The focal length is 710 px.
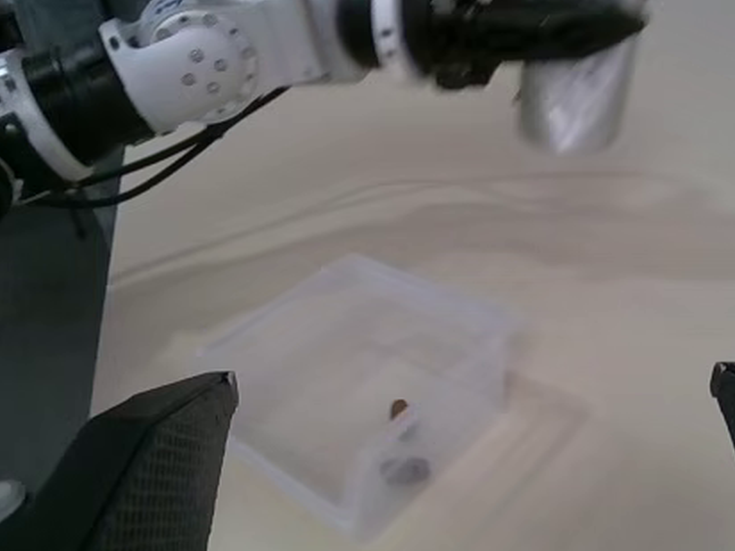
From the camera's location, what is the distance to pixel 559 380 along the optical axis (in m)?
0.32

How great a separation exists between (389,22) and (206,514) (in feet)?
0.87

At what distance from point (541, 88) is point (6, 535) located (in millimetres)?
303

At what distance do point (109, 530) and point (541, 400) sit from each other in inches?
10.66

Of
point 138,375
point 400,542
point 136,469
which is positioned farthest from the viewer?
point 138,375

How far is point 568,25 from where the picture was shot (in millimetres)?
291

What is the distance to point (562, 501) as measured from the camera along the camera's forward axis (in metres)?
0.26

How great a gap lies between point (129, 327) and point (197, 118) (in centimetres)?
13.0

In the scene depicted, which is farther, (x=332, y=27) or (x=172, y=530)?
(x=332, y=27)

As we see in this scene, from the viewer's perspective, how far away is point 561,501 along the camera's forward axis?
0.26 metres

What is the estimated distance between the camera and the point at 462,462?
0.29 m

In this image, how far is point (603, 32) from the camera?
0.959ft

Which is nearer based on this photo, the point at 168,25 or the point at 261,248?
the point at 168,25

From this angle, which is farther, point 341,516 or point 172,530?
point 341,516

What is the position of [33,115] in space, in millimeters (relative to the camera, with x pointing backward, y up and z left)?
(-334, 71, 149)

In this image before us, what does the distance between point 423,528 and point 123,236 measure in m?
0.33

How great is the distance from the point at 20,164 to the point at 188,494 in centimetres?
30.6

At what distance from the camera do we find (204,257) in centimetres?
45.9

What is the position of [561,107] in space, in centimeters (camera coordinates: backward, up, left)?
(-32.3, 7.7, -8.9)

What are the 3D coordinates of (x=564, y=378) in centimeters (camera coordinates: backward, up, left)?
(-32.0, -4.8, -9.2)

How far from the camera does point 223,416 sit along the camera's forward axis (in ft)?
0.32

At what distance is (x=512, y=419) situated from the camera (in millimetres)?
305

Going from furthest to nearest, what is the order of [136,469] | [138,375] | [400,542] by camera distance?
[138,375] > [400,542] > [136,469]
